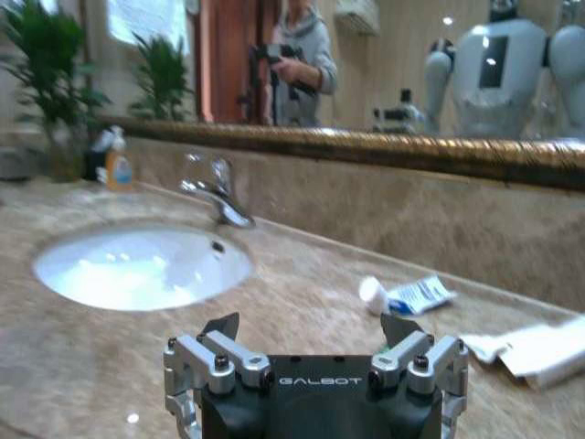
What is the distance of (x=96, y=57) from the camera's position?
137.2cm

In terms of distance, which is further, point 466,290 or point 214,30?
point 214,30

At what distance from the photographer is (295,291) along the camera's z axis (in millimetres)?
449

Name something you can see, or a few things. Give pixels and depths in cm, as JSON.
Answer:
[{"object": "packets", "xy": [535, 347], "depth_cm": 30.4}]

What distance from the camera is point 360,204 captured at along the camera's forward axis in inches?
23.71

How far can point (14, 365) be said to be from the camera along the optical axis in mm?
283

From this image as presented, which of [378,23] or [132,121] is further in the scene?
[378,23]

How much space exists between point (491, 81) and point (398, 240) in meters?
0.853

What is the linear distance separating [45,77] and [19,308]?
94.4 centimetres

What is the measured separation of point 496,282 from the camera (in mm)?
477

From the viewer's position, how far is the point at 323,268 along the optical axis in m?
0.525

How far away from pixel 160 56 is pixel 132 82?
341mm

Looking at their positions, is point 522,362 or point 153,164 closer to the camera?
point 522,362

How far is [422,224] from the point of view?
0.535 meters

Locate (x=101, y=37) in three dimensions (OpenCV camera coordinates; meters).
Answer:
(-0.893, -0.657, 1.382)

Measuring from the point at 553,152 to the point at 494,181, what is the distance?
7.6 cm

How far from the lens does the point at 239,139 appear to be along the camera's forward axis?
30.67 inches

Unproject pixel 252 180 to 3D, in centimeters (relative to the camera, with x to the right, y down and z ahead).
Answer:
(-10.7, -8.7, 77.2)
